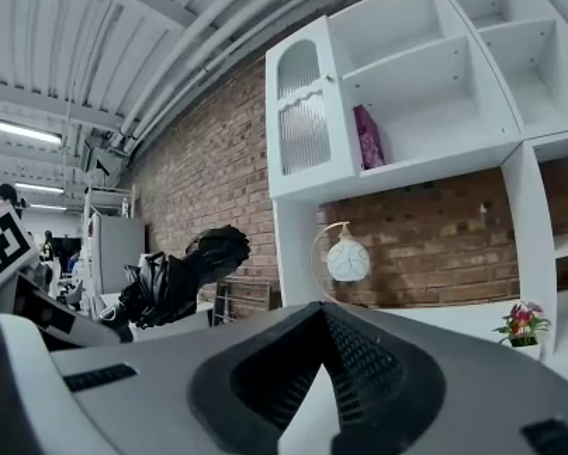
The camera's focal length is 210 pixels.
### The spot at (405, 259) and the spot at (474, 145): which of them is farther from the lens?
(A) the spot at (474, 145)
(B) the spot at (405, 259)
B

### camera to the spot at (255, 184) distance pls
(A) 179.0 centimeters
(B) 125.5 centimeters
B

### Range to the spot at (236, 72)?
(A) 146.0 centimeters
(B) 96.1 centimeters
A

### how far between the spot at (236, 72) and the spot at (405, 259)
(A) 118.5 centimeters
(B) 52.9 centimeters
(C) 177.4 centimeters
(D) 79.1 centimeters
C

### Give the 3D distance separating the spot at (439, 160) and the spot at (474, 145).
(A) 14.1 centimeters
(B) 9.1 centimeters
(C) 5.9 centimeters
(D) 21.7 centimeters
B

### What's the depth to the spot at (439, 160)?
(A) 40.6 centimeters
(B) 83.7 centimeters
A

